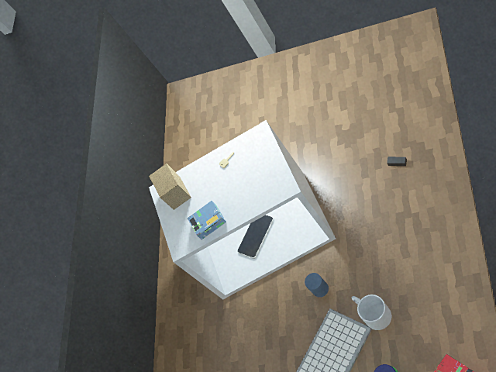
the cylinder at x=316, y=284 range from camera: 1.92 meters.
real distance the mug at x=373, y=311 to the spot at x=453, y=167: 0.47 meters.
range the cylinder at x=316, y=284 to the box at x=170, y=187: 0.48 meters.
the block at x=397, y=160 depth from viewpoint: 2.05 meters.
the mug at x=373, y=311 depth from viewpoint: 1.89 meters.
viewer distance to the box at x=170, y=187: 1.86 meters.
the spot at x=295, y=146 z distance from camera: 2.24 meters.
